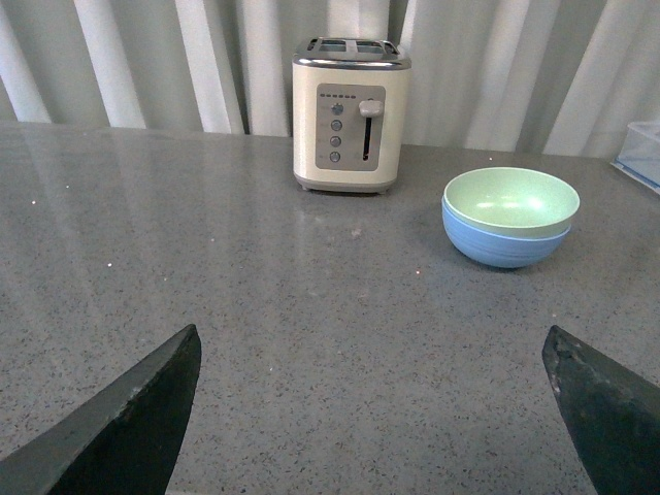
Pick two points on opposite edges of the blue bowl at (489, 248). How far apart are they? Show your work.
Actual span ≈ 11.0 cm
Edges: (445, 227), (553, 251)
Apparent span = √((553 − 445)² + (251 − 227)²) = 111 px
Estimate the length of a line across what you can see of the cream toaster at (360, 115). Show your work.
Actual span ≈ 14.1 cm
Edges: (294, 112), (403, 117)
Apparent span = √((403 − 294)² + (117 − 112)²) = 109 px
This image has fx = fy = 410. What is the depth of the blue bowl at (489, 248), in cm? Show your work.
Depth = focal length × actual span / apparent span = 410 × 11.0 / 111 = 40.6 cm
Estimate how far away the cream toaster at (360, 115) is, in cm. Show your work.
Depth = focal length × actual span / apparent span = 410 × 14.1 / 109 = 53.0 cm
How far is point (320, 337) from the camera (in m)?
0.353
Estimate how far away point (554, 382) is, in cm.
9.6
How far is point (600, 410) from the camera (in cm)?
8.1
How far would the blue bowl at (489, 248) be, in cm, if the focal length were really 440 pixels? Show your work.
Depth = focal length × actual span / apparent span = 440 × 11.0 / 111 = 43.6 cm
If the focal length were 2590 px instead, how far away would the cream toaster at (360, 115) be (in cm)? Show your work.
Depth = focal length × actual span / apparent span = 2590 × 14.1 / 109 = 335.0 cm
